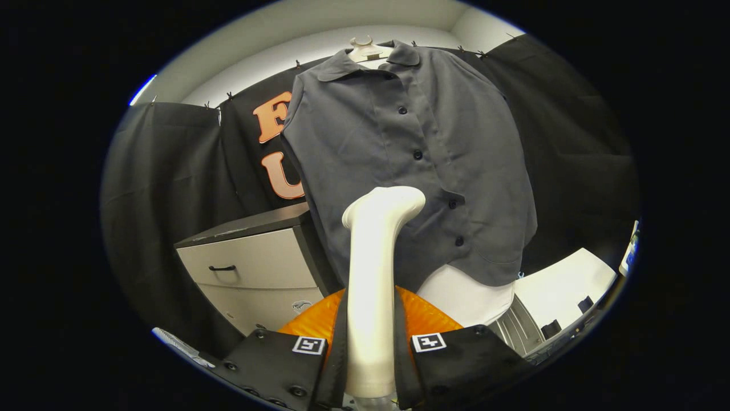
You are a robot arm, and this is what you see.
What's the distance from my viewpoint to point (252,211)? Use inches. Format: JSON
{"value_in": 42.2}
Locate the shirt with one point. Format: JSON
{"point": [399, 160]}
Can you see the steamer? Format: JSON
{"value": true}
